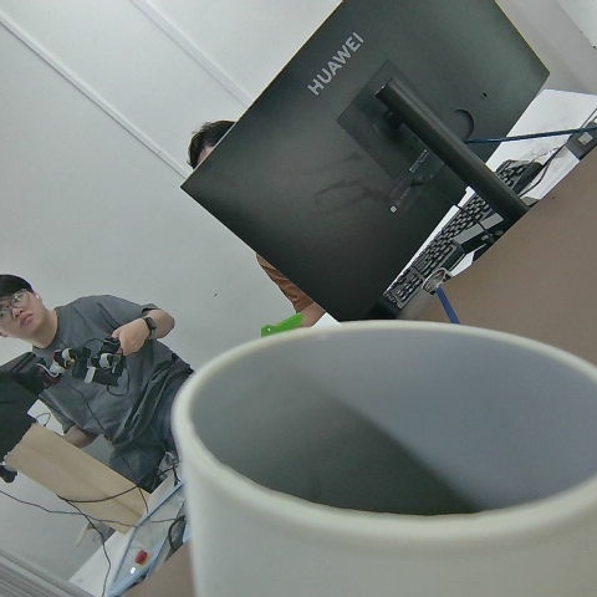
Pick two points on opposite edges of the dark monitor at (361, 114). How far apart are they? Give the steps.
True span ≈ 31.6 cm
Edge pixels: (294, 57), (460, 199)
Span in the image = √((460 - 294)² + (199 - 57)²) = 218 px
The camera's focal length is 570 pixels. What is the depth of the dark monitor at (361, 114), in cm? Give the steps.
Distance from the camera = focal length × true span / span in the image = 570 × 31.6 / 218 = 82.6 cm
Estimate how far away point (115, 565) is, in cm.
153.9
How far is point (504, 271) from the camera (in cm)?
67.3
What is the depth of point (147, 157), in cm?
254.2
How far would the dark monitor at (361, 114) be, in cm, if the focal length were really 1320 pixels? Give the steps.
Distance from the camera = focal length × true span / span in the image = 1320 × 31.6 / 218 = 191.3 cm
